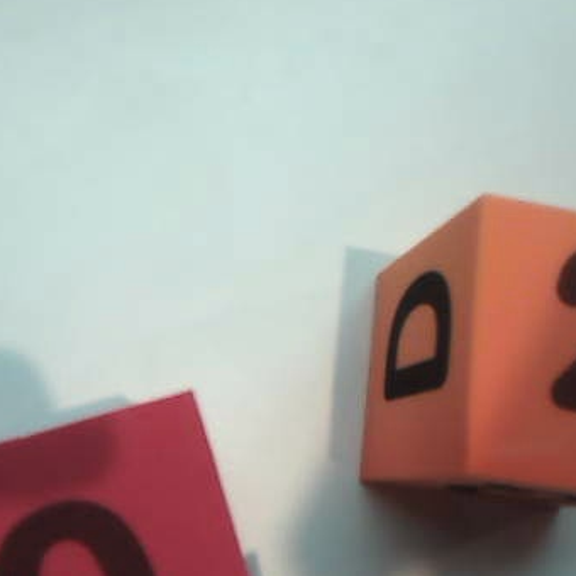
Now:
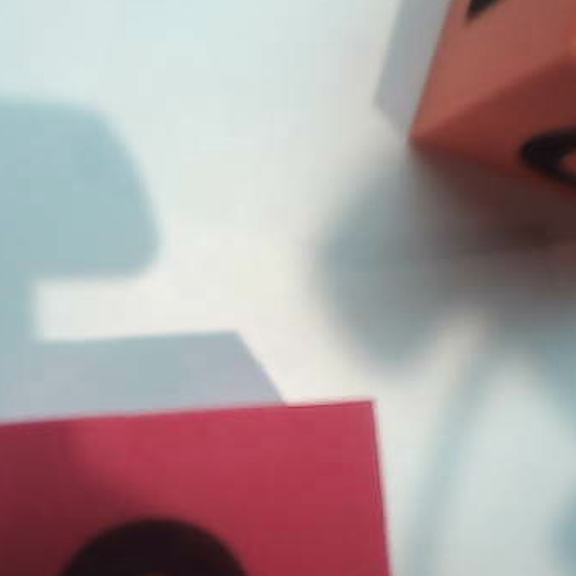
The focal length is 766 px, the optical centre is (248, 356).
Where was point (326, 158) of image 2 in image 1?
[301, 508]
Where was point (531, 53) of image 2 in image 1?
[436, 457]
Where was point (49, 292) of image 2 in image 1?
out of view
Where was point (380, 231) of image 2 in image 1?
[353, 555]
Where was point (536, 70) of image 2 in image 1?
[443, 473]
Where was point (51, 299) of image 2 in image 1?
out of view
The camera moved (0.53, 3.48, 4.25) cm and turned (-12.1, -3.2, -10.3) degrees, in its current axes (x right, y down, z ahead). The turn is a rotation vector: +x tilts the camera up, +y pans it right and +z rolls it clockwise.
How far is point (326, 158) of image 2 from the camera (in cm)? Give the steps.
In image 1: (301, 508)
Lens distortion: small
Without the rotation = (301, 508) rotated by (12.1, 3.2, 10.3) degrees = (329, 356)
Disparity in y = 356 - 158 = 198 px
Pixels from centre = 356 - 356 = 0 px
Depth = (focal length × move down - pixels from centre × move ahead) / disparity = (766 × 3.48 - 0 × 4.25) / 198 = (2665.68 - 0) / 198 = 2665.68 / 198 = 13.5 cm
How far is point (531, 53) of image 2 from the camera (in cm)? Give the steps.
In image 1: (436, 457)
Lens distortion: small
Without the rotation = (436, 457) rotated by (12.1, 3.2, 10.3) degrees = (473, 332)
Disparity in y = 332 - 53 = 279 px
Pixels from centre = 332 - 356 = -24 px
Depth = (focal length × move down - pixels from centre × move ahead) / disparity = (766 × 3.48 - (-24) × 4.25) / 279 = (2665.68 - (-102)) / 279 = 2767.68 / 279 = 9.9 cm
